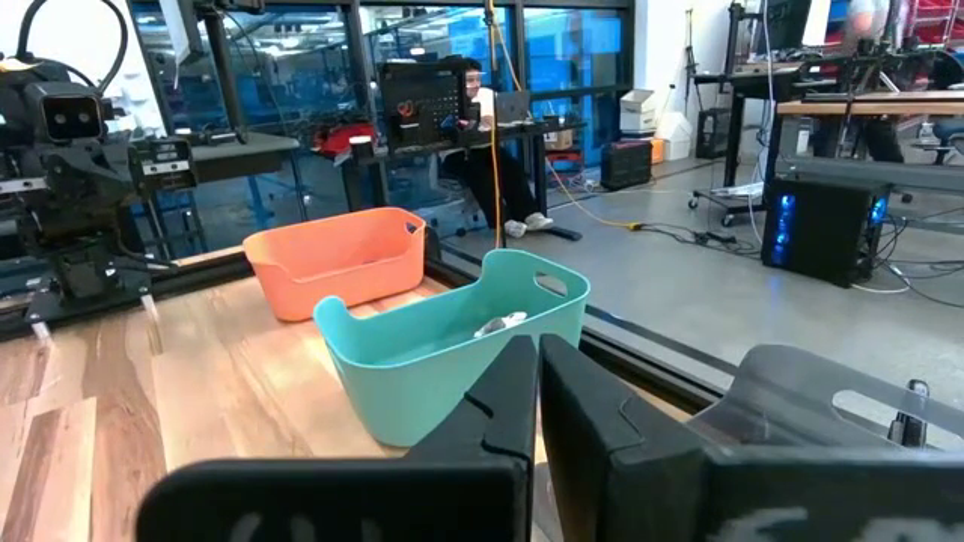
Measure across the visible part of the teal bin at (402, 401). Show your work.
Physical size ≈ 20.9 cm
Edge pixels: (342, 383), (585, 279)
Size in the image = √((585 - 342)² + (383 - 279)²) = 264 px
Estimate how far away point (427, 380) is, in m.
0.32
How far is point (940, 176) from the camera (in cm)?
215.7
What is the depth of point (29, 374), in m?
0.48
